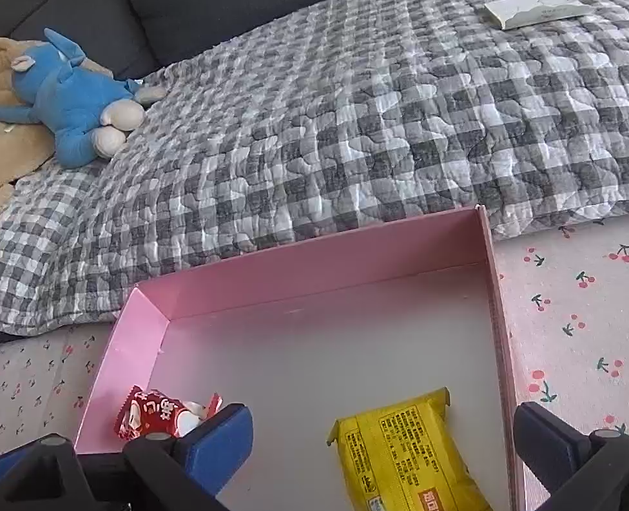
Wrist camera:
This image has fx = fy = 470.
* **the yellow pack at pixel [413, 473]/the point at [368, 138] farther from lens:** point at [368, 138]
